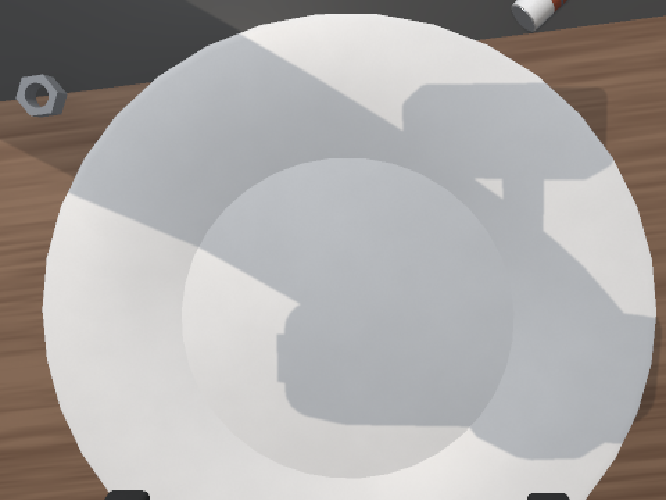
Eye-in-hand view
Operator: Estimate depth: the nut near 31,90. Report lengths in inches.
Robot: About 9.4 inches from the camera.
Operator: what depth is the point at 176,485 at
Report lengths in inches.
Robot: Roughly 10.2 inches.
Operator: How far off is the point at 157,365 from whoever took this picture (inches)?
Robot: 10.0 inches from the camera.
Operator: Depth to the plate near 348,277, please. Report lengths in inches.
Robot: Around 9.8 inches.
